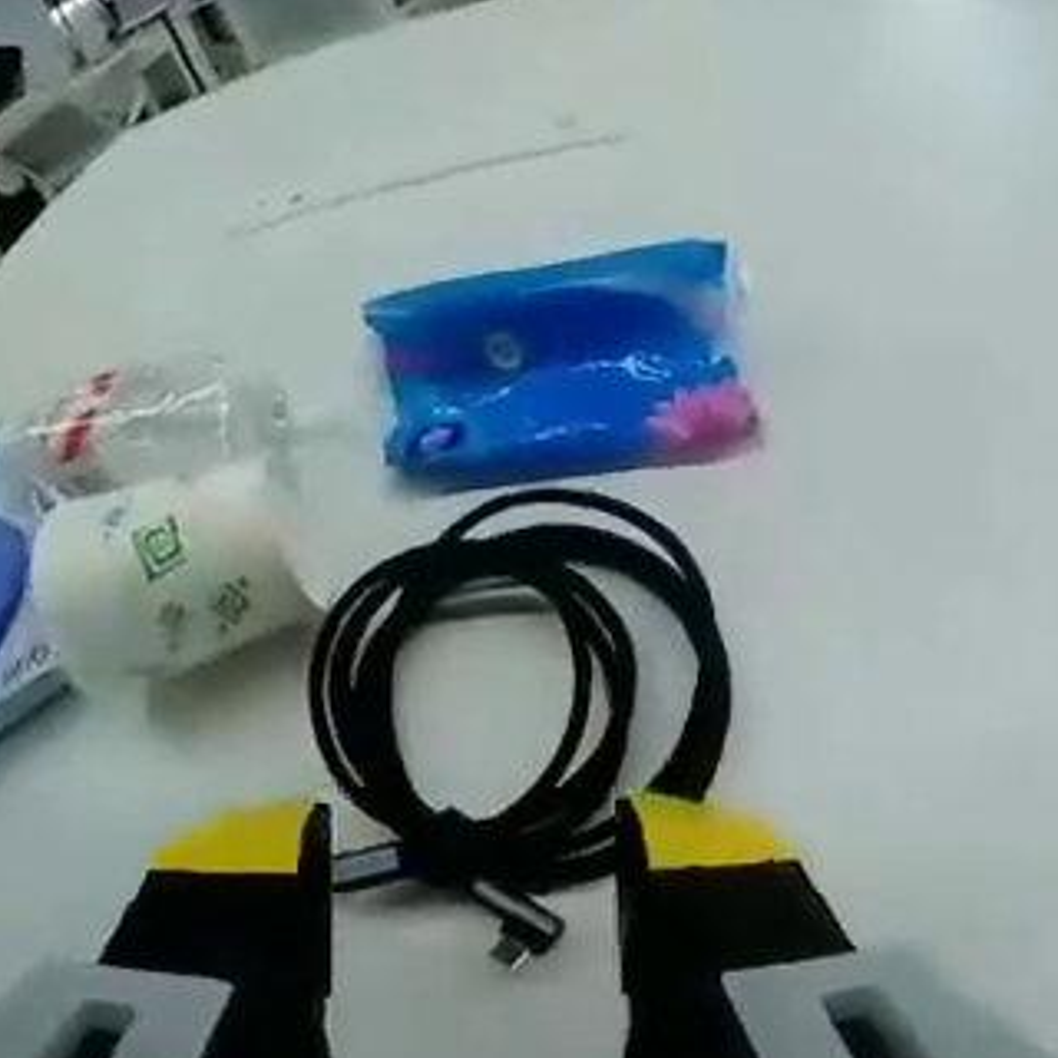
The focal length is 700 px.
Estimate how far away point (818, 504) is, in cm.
19.9
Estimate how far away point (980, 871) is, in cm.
11.9
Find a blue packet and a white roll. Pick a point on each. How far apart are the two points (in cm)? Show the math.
Blue packet: pixel (593, 365), depth ~ 24.1 cm
White roll: pixel (166, 573), depth ~ 19.1 cm
Difference across the image ~ 15.0 cm
Depth difference = 24.1 - 19.1 = 5.0 cm
Distance = sqrt(difference across the image**2 + depth difference**2) = sqrt(15.0**2 + 5.0**2) = 15.8 cm
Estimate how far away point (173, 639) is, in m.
0.196
